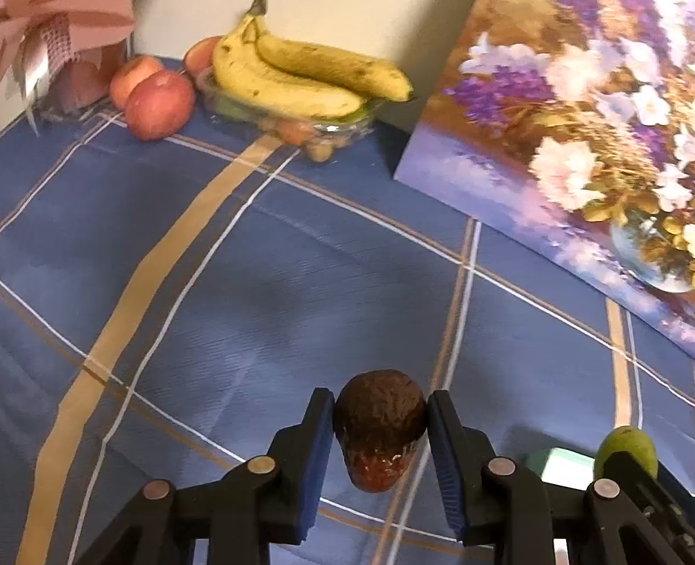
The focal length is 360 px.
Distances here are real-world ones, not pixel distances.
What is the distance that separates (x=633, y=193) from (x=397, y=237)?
0.248m

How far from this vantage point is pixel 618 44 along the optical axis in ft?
0.601

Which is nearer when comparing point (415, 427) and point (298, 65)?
point (415, 427)

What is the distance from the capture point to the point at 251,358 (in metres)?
0.224

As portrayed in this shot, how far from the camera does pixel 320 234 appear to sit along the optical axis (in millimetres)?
288

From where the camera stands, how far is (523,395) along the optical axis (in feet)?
0.818

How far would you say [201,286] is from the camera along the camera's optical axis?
0.792 feet

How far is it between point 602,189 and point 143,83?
18.41 inches

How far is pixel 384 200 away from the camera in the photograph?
32.8 centimetres

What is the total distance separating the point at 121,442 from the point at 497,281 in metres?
0.327

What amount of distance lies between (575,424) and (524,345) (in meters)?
0.087

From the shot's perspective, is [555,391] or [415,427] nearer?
[415,427]

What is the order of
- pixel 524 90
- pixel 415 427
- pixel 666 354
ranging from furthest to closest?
1. pixel 666 354
2. pixel 524 90
3. pixel 415 427

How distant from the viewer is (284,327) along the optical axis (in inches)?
9.46

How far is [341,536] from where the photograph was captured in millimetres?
177

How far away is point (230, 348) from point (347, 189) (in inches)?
7.12

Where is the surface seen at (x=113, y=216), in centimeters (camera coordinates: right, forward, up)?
(-20.3, 25.5, 5.9)

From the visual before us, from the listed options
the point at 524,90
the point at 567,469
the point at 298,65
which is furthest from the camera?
the point at 298,65

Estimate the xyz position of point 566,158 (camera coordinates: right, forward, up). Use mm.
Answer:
(201, 272, 120)

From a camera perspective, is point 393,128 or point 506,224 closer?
point 506,224

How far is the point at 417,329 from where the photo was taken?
0.855 feet

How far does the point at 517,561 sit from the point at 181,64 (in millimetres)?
552

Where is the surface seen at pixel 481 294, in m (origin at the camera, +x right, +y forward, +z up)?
(0.116, 0.292, -0.010)
